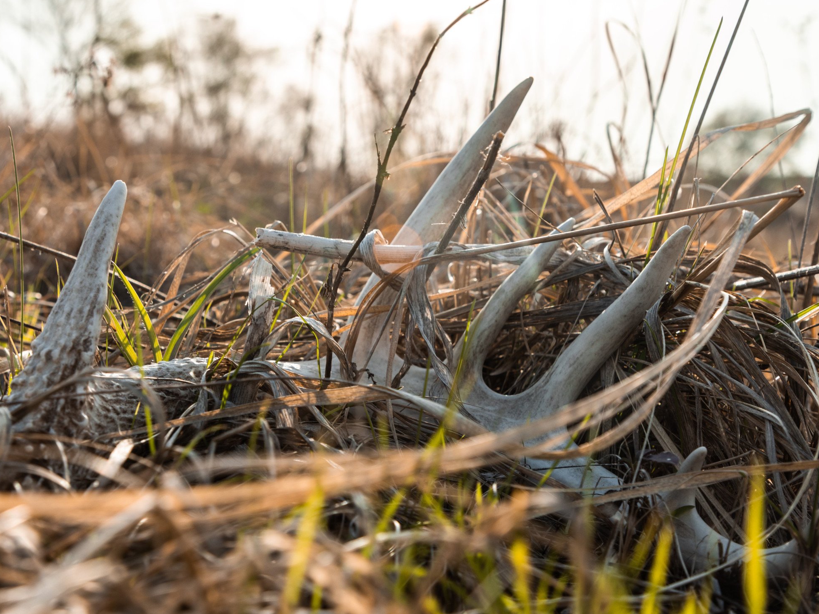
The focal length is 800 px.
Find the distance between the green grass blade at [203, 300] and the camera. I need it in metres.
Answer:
Roughly 0.473 m from the viewpoint.
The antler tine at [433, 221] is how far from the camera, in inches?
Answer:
The antler tine at [433, 221] sits about 19.1 in away.
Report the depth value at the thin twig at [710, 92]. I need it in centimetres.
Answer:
Approximately 48.9 cm.
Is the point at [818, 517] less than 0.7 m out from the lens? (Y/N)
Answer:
Y
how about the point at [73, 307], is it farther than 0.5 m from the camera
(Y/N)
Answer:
N
